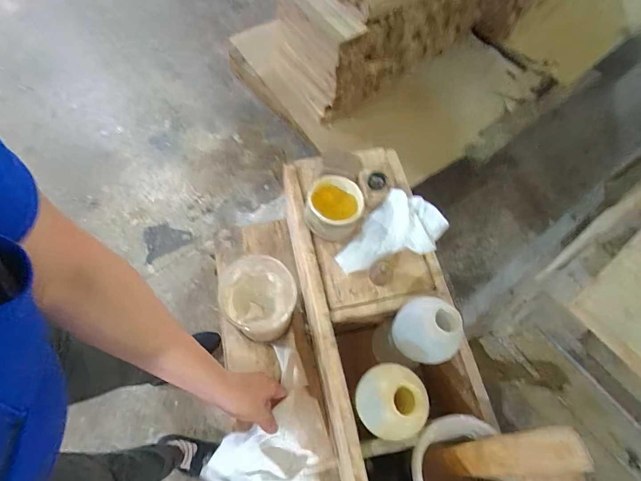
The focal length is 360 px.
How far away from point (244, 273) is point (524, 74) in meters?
1.63

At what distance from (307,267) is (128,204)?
3.708 feet

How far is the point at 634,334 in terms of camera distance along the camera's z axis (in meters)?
0.33

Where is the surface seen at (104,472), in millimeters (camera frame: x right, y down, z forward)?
(-389, 418, 645)

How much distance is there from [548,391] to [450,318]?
0.20m

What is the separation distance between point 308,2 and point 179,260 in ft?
3.33

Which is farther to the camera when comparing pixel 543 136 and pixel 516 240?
pixel 543 136

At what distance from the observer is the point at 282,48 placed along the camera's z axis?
1.43 m

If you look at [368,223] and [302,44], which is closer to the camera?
[368,223]

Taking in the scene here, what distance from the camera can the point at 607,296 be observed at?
1.147 ft

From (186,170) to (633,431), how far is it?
1468 millimetres

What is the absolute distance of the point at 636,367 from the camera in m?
0.33

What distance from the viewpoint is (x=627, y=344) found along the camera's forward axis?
1.090ft

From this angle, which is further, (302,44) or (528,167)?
(528,167)

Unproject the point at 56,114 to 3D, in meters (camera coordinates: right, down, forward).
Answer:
(-1.098, -0.522, 1.489)

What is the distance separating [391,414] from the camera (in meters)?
0.38

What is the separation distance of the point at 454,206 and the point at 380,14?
0.78m

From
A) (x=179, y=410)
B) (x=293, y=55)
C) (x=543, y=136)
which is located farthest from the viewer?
(x=543, y=136)

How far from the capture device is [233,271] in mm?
549

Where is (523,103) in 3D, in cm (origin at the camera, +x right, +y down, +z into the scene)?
(91.2, -61.7, 161.2)

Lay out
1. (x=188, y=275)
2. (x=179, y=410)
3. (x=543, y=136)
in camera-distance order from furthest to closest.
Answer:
(x=543, y=136)
(x=188, y=275)
(x=179, y=410)

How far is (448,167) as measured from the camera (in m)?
1.49

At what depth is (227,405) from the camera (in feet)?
1.45
